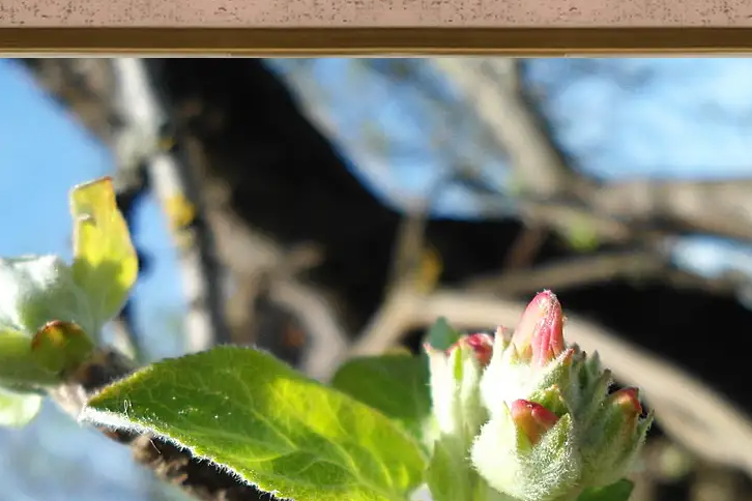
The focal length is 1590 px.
What is the distance between the camera and the green leaf at column 276, row 432? 17.0 cm
